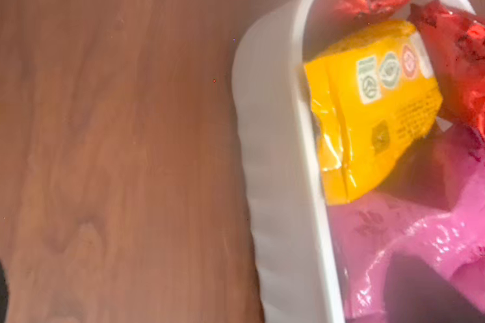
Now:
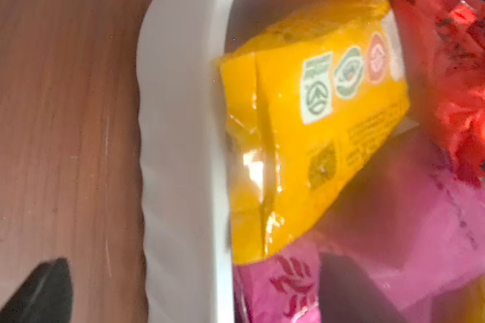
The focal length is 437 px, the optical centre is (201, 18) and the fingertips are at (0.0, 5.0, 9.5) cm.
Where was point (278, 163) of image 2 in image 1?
[349, 133]
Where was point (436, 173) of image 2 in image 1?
[473, 151]
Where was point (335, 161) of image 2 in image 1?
[389, 133]
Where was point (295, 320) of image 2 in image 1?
[377, 260]
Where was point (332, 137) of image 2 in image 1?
[384, 116]
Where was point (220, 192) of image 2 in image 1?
[311, 156]
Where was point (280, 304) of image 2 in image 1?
[365, 245]
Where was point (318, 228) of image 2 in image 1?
[385, 187]
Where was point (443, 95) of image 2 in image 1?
[465, 86]
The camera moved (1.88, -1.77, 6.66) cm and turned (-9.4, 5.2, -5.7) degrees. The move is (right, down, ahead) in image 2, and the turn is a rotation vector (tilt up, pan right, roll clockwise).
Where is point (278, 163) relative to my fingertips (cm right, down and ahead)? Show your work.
Match in image 1: (349, 133)
Lens distortion: small
With the camera's turn undone = (349, 133) rotated by (9.4, -5.2, 5.7) degrees = (294, 68)
Disparity in y = 68 - 163 = -95 px
Pixels from centre = 68 - 18 = 50 px
Depth = (focal length * move down - pixels from centre * move ahead) / disparity = (437 * (-1.77) - 50 * 6.66) / (-95) = (-773.49 - 333) / (-95) = -1106.49 / (-95) = 11.6 cm
Right of the camera ~ 2.1 cm
Down from the camera ~ 3.6 cm
From the fingertips = (right, down, depth) - fingertips = (2.1, 3.6, 11.6) - (0.0, 5.0, 9.5) = (2.1, -1.4, 2.1) cm
If I closed now, would that point be between the fingertips? no
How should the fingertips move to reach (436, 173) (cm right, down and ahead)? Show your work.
Match in image 1: (473, 151)
Lens distortion: small
With the camera's turn undone = (473, 151) rotated by (9.4, -5.2, 5.7) degrees = (402, 93)
Disparity in y = 93 - 173 = -80 px
Pixels from centre = 93 - 18 = 75 px
Depth = (focal length * move down - pixels from centre * move ahead) / disparity = (437 * (-1.77) - 75 * 6.66) / (-80) = (-773.49 - 499.5) / (-80) = -1272.99 / (-80) = 15.9 cm
Right of the camera ~ 8.6 cm
Down from the camera ~ 5.3 cm
From the fingertips = (right, down, depth) - fingertips = (8.6, 5.3, 15.9) - (0.0, 5.0, 9.5) = (8.6, 0.3, 6.4) cm
If I closed now, would that point be between the fingertips? no
